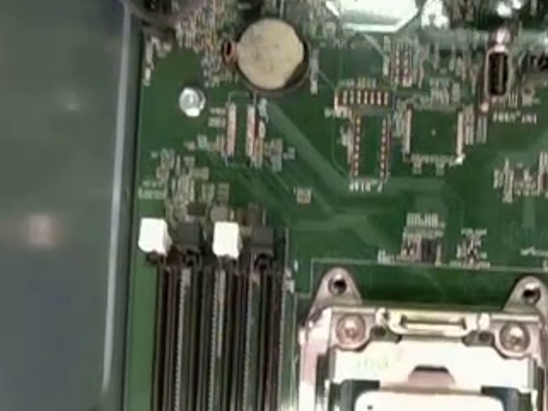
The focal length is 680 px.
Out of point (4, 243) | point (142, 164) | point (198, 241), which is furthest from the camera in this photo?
point (142, 164)

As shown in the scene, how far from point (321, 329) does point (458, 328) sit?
0.039 meters

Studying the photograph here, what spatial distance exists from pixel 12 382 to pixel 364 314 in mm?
89

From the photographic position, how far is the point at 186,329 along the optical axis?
203 millimetres

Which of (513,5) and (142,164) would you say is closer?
(513,5)

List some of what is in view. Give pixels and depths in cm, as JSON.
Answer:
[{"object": "lowered cpu cover", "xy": [425, 333], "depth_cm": 18.7}]

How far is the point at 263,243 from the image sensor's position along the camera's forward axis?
0.610 ft

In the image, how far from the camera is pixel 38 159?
16.6 cm

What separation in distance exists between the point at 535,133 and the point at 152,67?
0.116 metres

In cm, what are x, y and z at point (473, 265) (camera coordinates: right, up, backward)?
(5.8, -1.7, -19.0)

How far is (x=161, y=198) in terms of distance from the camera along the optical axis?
8.26 inches

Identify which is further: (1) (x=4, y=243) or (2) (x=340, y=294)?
(2) (x=340, y=294)

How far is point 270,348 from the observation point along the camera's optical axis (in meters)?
0.199

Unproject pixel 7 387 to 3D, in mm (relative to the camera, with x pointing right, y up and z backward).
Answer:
(-57, -40, -157)

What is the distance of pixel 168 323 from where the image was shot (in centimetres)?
20.3

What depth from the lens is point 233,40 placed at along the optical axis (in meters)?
0.202

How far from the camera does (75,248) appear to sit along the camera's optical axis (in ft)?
0.606

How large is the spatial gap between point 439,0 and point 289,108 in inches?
2.15
